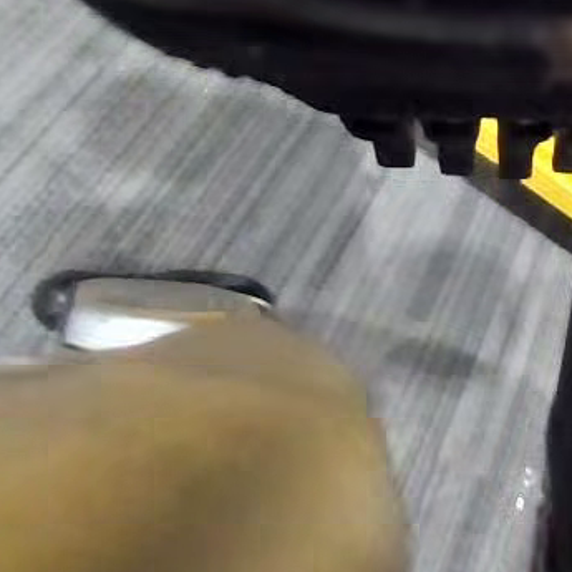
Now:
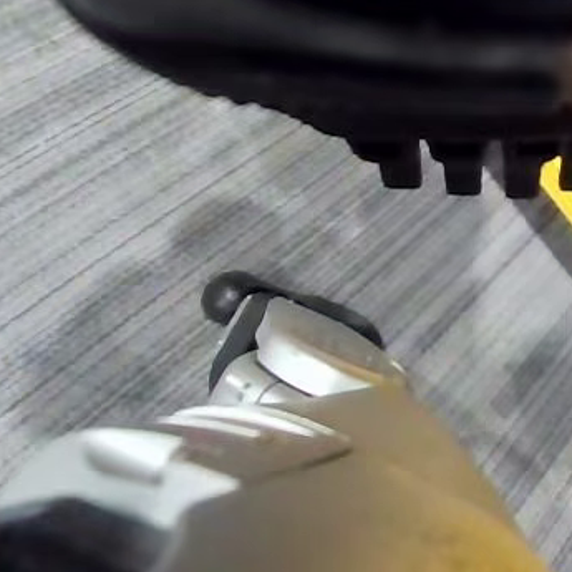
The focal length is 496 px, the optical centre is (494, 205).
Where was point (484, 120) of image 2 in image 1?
on the gripper
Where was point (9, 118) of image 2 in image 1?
out of view
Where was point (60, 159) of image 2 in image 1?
out of view
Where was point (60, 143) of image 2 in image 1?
out of view
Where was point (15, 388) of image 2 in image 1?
out of view
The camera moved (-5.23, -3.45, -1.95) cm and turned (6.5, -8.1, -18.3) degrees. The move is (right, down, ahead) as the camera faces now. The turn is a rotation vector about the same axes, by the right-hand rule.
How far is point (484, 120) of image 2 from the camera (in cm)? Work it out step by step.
Same point in image 1: it moves with the camera, so can't triangulate
Depth by eye ≈ 6.3 cm
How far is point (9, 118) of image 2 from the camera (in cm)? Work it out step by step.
Same point in image 1: out of view, so can't triangulate
Depth by eye ≈ 51.5 cm
